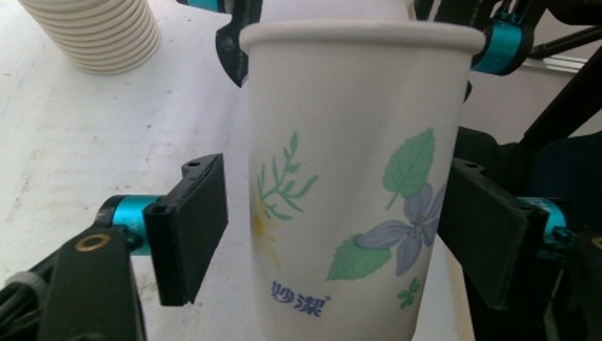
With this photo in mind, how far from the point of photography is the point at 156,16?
267 mm

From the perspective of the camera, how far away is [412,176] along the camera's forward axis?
0.061 m

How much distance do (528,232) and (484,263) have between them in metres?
0.013

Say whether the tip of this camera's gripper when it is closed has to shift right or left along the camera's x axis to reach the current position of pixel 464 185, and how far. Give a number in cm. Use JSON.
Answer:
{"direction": "right", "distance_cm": 3.3}

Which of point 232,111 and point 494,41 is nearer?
point 494,41

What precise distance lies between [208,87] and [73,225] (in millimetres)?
127

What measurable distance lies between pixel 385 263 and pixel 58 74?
0.278m

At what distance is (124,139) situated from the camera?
0.210 m

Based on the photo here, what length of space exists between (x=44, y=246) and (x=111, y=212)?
0.144 m

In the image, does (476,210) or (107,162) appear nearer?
(476,210)

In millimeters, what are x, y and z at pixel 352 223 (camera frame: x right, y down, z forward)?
(10, 11, 63)

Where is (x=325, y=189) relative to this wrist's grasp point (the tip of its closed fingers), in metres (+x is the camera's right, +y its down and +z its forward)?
(-0.005, -0.004, -0.053)

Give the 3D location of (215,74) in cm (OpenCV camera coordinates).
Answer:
(-6.7, -7.5, 24.0)

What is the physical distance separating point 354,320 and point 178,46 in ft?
0.831

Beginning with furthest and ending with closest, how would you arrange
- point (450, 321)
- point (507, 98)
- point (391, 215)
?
point (507, 98) → point (450, 321) → point (391, 215)

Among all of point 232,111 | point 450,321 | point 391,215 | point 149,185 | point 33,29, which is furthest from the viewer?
point 33,29

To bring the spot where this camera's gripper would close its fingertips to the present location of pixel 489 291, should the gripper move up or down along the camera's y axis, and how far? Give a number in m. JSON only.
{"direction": "down", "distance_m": 0.021}

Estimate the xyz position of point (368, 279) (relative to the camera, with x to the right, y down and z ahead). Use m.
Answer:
(0.015, 0.024, 0.068)

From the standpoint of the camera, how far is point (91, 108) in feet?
0.723

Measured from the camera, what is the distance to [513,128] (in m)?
0.836

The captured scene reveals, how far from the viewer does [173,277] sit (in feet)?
0.245

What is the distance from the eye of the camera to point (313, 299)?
0.235 feet

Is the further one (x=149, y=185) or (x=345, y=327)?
(x=149, y=185)

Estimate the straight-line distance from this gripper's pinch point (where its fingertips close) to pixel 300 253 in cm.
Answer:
4.8

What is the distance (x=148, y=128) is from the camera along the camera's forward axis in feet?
0.706

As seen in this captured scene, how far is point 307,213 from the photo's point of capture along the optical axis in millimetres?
64

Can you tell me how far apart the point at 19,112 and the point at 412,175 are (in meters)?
0.272
